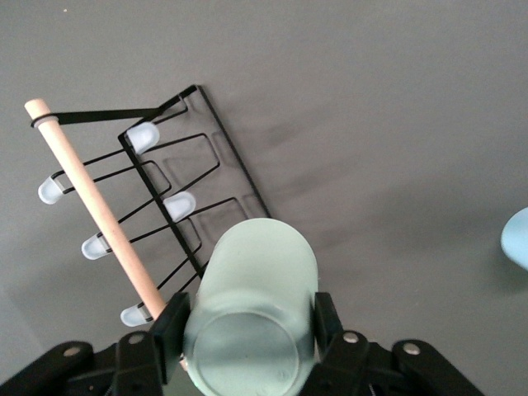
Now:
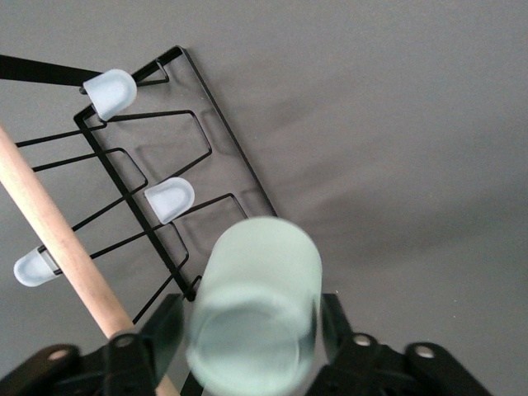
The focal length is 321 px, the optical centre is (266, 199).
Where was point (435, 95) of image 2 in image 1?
[397, 122]
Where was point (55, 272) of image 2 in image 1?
[107, 250]
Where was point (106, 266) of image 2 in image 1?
[141, 248]
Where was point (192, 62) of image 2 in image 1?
[205, 96]
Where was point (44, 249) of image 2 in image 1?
[101, 235]
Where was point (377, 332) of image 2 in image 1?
[353, 313]
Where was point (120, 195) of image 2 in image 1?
[151, 197]
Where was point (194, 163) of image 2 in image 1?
[206, 173]
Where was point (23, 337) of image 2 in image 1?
[78, 302]
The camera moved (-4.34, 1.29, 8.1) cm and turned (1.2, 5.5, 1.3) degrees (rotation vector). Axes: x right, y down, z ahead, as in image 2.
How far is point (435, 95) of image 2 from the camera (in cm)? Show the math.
In image 1: (397, 122)
Lens distortion: small
With the camera's turn undone = (397, 122) rotated by (-1.2, -5.5, -1.3) degrees = (360, 129)
Parallax in x = 360 − 435 = -75 px
Pixels from centre = 360 − 266 = 94 px
Depth = (focal length × move right − pixels from centre × move ahead) ÷ parallax = (321 × (-4.34) − 94 × 8.1) ÷ (-75) = (-1393.14 − 761.4) ÷ (-75) = -2154.54 ÷ (-75) = 28.7 cm
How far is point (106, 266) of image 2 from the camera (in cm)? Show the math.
In image 1: (141, 248)
Lens distortion: small
With the camera's turn undone = (141, 248) rotated by (-1.2, -5.5, -1.3) degrees = (105, 261)
Parallax in y = 261 − 266 = -5 px, too small to triangulate
Estimated depth ≈ 35.9 cm
